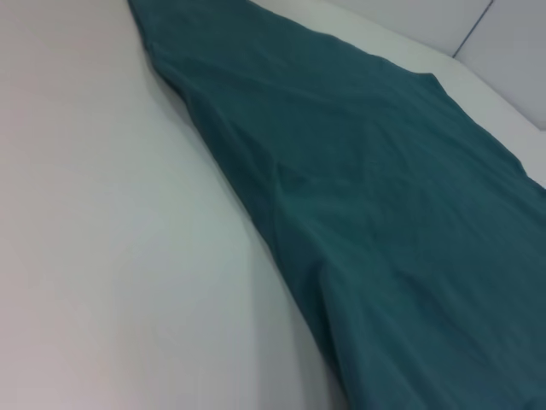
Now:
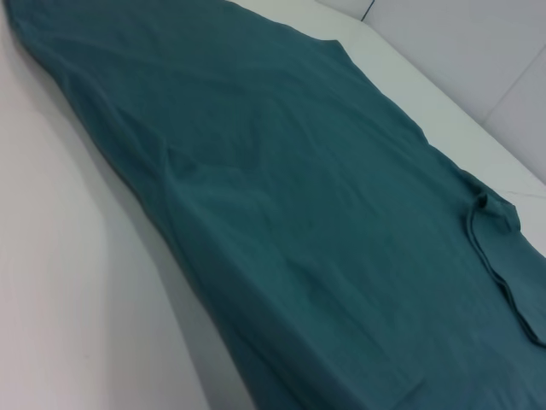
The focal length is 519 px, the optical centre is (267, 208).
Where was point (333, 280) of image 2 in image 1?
[440, 297]
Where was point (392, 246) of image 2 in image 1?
[497, 272]
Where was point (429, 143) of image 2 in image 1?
[527, 175]
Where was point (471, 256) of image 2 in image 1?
out of view
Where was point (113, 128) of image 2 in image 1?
[231, 140]
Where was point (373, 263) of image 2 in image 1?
[478, 286]
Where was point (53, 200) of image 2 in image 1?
[183, 198]
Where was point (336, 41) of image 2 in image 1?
[431, 74]
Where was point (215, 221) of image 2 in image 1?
[323, 230]
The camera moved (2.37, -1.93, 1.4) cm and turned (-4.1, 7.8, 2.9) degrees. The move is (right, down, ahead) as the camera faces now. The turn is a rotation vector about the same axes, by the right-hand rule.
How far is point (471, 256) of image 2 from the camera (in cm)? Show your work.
Same point in image 1: out of view, so can't triangulate
Depth by eye ~ 48.5 cm
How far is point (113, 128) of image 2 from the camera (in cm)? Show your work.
Same point in image 1: (231, 140)
Lens distortion: small
Corrected for the turn = (231, 140) rotated by (4.1, -7.8, -2.9) degrees = (153, 104)
Disparity in x = 153 - 113 = 40 px
Pixels from centre = 153 - 267 = -114 px
Depth = (focal length * move right - pixels from centre * move ahead) / disparity = (519 * 2.37 - (-114) * 1.4) / 40 = (1230.03 - (-159.6)) / 40 = 1389.63 / 40 = 34.7 cm
